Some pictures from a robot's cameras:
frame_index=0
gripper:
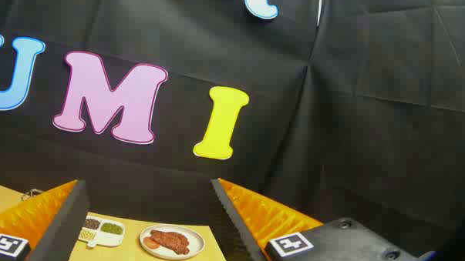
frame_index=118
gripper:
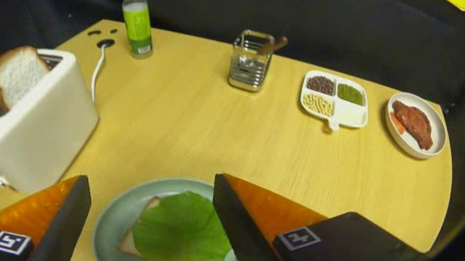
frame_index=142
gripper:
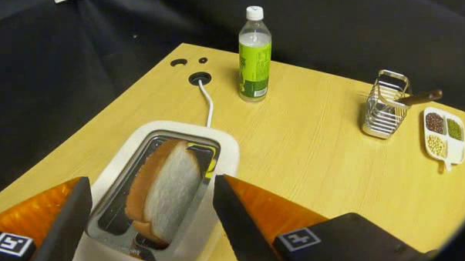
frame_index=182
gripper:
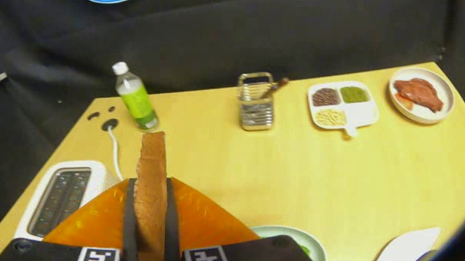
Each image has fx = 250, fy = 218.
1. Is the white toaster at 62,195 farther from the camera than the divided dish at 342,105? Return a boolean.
False
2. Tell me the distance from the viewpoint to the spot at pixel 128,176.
Around 51.2 cm
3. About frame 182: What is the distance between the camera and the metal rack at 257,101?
Around 54.2 cm
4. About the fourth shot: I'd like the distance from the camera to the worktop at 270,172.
Around 48.2 cm
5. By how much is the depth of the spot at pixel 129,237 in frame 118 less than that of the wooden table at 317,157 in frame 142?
15.8 cm
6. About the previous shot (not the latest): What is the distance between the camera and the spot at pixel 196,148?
Around 24.6 cm
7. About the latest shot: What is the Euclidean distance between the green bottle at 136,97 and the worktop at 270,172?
Around 35.7 cm
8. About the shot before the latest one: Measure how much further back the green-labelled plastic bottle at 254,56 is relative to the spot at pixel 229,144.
Around 20.3 cm
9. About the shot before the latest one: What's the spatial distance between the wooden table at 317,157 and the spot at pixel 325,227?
Around 35.5 cm
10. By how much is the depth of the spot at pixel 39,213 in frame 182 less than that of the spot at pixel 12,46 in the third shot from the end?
39.3 cm
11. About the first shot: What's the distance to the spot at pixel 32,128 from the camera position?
Around 65.9 cm
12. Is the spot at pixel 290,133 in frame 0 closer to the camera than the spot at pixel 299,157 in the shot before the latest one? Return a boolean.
False
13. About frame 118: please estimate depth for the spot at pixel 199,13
Around 63.9 cm
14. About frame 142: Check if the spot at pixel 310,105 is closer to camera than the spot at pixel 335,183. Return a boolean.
False
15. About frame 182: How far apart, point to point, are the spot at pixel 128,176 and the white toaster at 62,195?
Around 21.8 cm
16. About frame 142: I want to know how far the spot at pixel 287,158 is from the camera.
Around 43.1 cm
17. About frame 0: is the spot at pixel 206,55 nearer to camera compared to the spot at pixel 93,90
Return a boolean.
False
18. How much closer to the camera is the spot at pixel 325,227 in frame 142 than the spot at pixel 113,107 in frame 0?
65.9 cm
